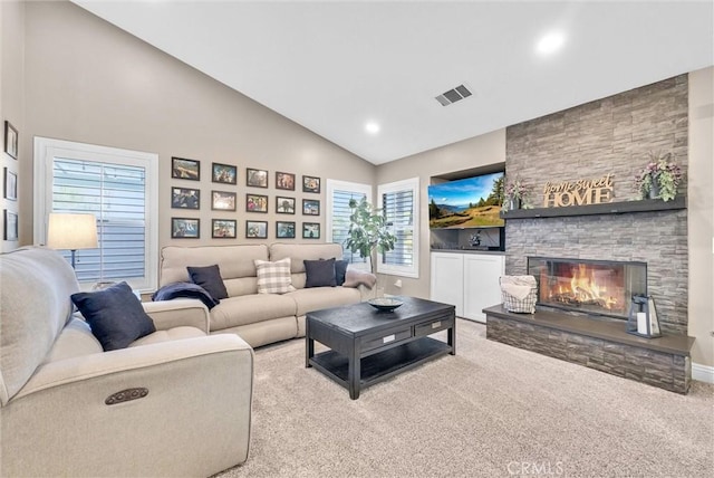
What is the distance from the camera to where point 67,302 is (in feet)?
5.88

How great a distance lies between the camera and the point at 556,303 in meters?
3.59

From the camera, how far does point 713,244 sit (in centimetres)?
250

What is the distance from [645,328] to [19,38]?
593 centimetres

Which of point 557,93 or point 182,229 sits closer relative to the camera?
point 557,93

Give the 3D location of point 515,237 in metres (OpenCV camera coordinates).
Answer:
(1.95, -0.02, 3.83)

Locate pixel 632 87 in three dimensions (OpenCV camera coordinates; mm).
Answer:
(2566, -1410, 2916)

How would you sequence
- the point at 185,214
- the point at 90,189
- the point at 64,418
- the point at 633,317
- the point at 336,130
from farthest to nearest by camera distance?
1. the point at 336,130
2. the point at 185,214
3. the point at 90,189
4. the point at 633,317
5. the point at 64,418

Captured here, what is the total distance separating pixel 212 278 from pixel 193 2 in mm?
2612

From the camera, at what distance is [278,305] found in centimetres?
334

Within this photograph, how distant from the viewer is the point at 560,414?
2.03 meters

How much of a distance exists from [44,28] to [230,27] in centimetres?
176

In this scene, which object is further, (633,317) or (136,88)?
(136,88)

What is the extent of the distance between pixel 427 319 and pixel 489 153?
8.21ft

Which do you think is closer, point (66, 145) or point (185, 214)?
point (66, 145)

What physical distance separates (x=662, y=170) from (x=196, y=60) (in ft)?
15.8

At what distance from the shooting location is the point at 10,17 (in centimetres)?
251

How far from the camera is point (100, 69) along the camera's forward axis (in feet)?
10.7

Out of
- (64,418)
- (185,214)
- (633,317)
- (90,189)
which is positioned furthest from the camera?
(185,214)

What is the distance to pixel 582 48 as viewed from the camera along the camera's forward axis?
2568 millimetres

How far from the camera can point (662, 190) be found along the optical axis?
2.64 metres

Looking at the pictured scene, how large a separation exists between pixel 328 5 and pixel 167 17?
1678 mm

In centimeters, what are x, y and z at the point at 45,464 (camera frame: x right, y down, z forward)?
(-110, 80, 111)
